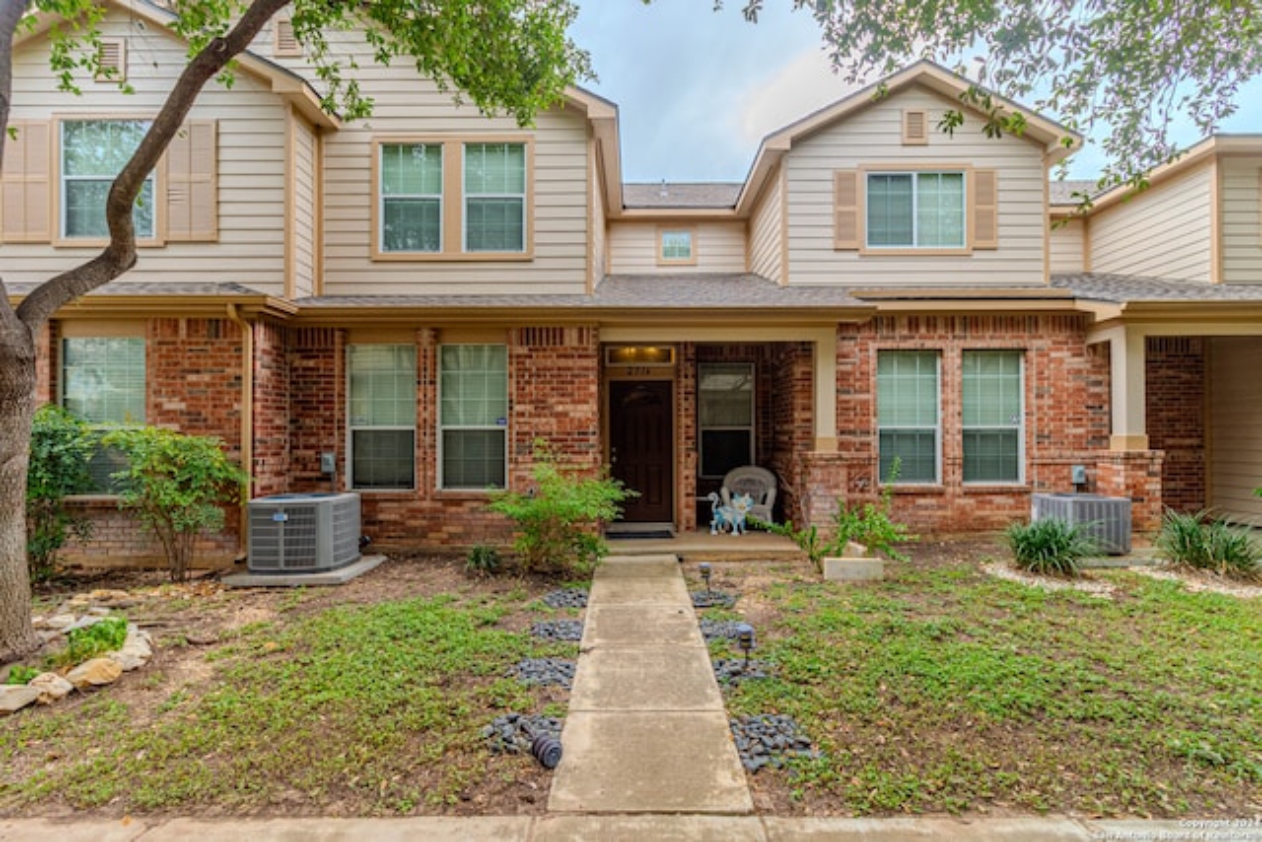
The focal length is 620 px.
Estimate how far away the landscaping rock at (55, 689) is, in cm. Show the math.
Edge pixels: (36, 701), (73, 684)
Real size ~ 25.4 cm
Size in the image = sqrt((73 - 36)**2 + (701 - 684)**2) = 41 px
Distance from the camera = focal length * real size / size in the image = 620 * 25.4 / 41 = 384.1 cm
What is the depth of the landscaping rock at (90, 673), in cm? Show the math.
Edge pixels: (66, 679), (122, 667)
Real size ~ 37.3 cm
Size in the image = sqrt((122 - 66)**2 + (679 - 667)**2) = 57 px
Distance from the camera = focal length * real size / size in the image = 620 * 37.3 / 57 = 405.7 cm
